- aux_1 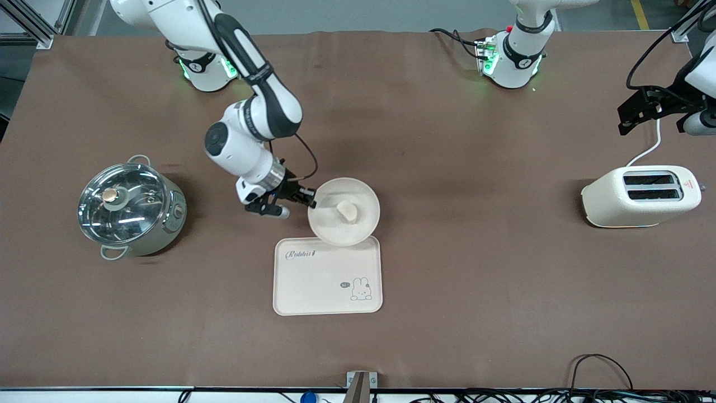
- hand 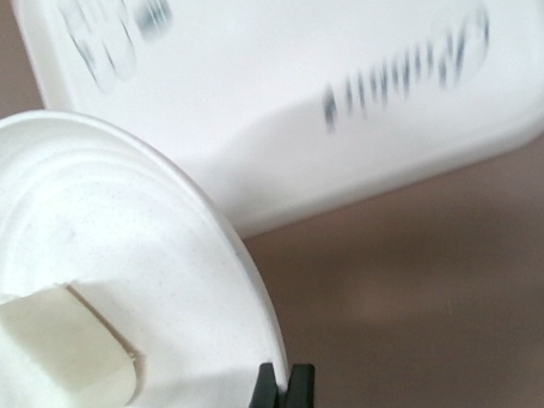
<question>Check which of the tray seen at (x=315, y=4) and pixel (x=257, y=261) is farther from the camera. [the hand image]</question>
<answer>pixel (x=257, y=261)</answer>
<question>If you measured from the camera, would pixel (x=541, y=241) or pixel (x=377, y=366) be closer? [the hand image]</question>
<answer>pixel (x=541, y=241)</answer>
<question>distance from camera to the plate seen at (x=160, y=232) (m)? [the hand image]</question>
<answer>0.180</answer>
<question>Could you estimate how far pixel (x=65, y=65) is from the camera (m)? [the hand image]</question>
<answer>0.336</answer>
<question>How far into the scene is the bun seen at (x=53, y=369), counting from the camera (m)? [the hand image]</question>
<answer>0.177</answer>
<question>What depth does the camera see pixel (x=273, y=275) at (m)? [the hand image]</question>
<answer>0.268</answer>
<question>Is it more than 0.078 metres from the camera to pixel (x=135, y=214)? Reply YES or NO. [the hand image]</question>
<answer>YES</answer>
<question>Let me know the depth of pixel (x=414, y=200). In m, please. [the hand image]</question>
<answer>0.221</answer>
